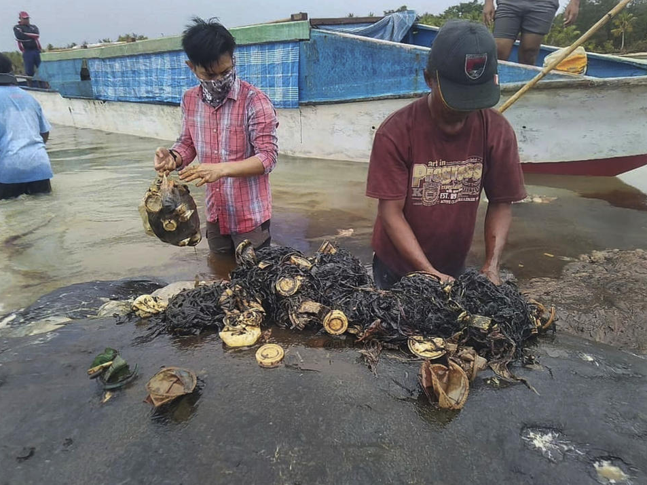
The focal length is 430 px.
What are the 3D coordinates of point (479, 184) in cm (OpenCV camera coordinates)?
(95, -35, 264)

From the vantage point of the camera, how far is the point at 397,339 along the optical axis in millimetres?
2065

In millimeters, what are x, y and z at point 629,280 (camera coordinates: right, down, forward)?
(2708, 336, 3843)

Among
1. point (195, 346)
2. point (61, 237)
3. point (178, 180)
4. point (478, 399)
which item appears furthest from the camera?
point (61, 237)

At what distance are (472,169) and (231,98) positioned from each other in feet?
5.97

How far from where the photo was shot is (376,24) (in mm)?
9235

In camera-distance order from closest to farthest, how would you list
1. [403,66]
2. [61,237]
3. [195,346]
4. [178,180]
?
1. [195,346]
2. [178,180]
3. [61,237]
4. [403,66]

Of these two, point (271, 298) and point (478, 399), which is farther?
point (271, 298)

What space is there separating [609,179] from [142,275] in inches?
291

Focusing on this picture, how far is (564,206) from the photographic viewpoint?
610cm

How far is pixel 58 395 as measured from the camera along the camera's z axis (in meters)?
1.88

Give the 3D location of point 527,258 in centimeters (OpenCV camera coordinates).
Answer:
(215, 16, 456)

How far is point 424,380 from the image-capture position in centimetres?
176

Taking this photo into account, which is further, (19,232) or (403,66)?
(403,66)

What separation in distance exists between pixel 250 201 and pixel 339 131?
18.7 feet

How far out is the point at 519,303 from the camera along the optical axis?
2180mm

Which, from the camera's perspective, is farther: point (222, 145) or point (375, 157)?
point (222, 145)

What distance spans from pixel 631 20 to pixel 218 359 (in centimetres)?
4237

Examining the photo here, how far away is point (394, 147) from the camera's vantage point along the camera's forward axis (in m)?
2.44

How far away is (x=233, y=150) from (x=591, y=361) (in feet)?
8.79

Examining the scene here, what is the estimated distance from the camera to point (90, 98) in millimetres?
15253

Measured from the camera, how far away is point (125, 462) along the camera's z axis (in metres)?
1.55

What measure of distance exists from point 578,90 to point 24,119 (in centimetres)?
830
